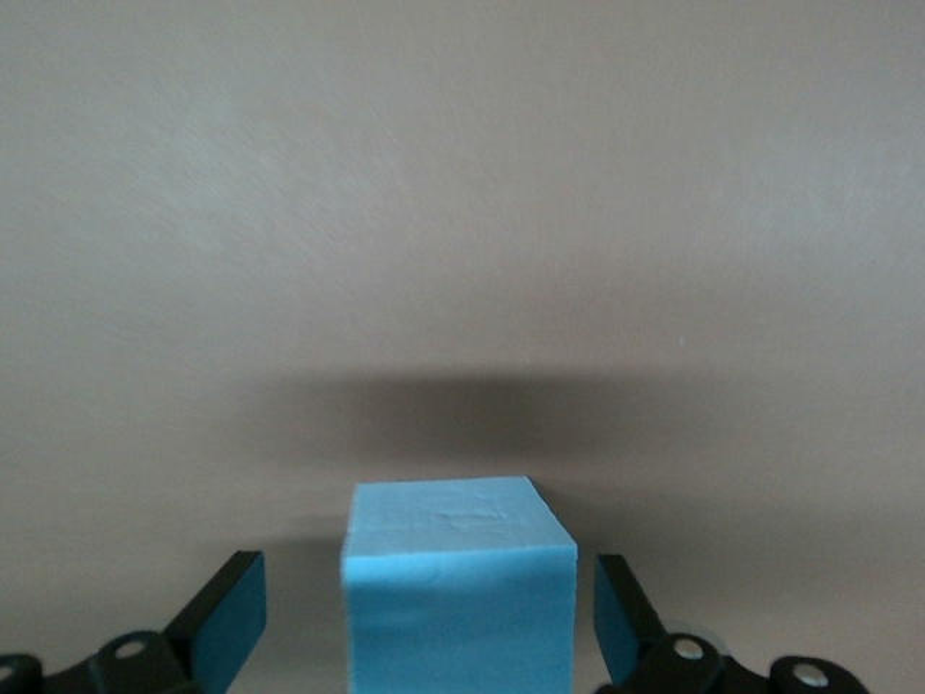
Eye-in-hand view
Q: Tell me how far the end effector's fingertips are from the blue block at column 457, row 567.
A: 33 mm, roughly.
